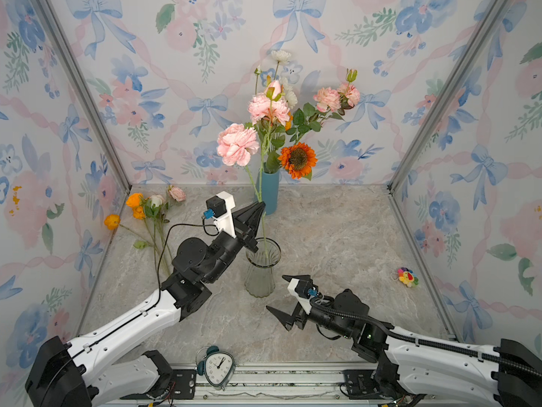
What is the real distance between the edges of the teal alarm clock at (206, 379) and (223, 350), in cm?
8.0
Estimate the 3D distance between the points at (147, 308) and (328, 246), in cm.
73.4
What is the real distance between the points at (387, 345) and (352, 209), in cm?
66.7
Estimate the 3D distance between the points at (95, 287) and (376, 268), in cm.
99.9
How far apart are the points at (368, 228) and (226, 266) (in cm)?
74.2
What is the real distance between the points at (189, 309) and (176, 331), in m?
0.362
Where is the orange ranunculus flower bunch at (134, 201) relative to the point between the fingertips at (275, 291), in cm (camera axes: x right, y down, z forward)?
-52.1, -26.0, 37.2
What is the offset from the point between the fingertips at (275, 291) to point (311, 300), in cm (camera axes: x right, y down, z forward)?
8.1, 0.4, -6.4
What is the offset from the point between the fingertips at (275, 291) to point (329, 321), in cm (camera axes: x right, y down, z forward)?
11.8, 4.6, -8.7
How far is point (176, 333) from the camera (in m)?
0.846
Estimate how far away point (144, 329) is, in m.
0.479
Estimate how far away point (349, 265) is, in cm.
99.3
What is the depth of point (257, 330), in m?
0.853
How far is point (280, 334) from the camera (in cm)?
84.5
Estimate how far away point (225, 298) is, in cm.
91.7
